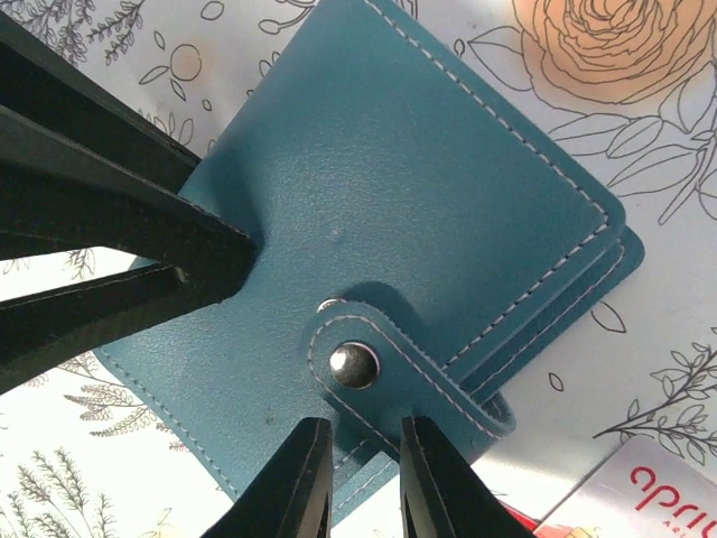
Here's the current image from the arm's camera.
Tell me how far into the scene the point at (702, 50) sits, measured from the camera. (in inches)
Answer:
About 3.5in.
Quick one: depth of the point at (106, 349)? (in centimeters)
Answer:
About 11.8cm.
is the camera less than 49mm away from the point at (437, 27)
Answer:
Nope.
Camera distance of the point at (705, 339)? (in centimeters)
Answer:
About 9.4cm.
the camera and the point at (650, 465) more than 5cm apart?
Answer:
Yep.
